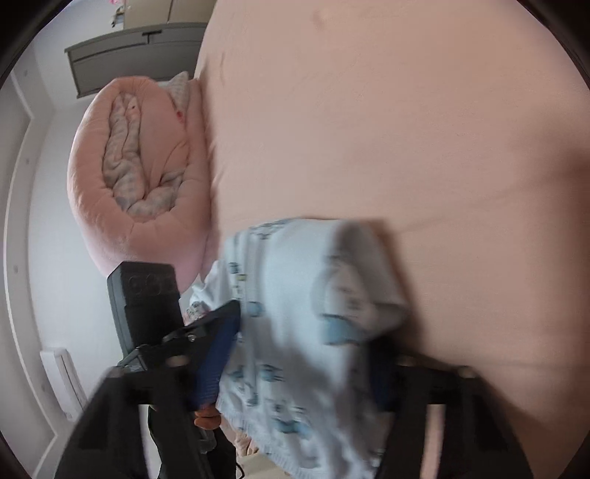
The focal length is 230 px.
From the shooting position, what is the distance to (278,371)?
0.348ft

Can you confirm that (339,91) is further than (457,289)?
Yes

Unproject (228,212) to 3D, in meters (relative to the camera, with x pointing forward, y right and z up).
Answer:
(0.307, -0.095, 0.059)

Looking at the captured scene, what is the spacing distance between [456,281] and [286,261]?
0.071m

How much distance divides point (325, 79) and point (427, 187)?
8.6 centimetres

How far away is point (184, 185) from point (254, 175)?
1.058 feet

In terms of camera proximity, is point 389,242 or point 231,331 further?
point 231,331

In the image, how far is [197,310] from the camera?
23.5 centimetres

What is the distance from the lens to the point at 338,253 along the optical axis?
0.086 meters

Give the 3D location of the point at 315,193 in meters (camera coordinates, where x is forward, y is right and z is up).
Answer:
(0.126, 0.011, 0.034)

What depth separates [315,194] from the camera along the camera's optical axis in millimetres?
126

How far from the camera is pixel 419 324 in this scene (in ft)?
0.255

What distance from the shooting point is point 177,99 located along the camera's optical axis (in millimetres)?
483

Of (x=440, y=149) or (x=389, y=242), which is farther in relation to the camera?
(x=389, y=242)

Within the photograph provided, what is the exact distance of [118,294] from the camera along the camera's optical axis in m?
0.146

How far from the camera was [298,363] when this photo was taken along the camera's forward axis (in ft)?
0.315

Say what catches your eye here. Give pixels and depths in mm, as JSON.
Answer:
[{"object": "rolled pink quilt", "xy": [148, 177], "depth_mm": 439}, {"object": "smooth salmon-pink sheet", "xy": [424, 129], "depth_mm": 62}]

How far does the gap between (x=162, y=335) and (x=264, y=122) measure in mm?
211
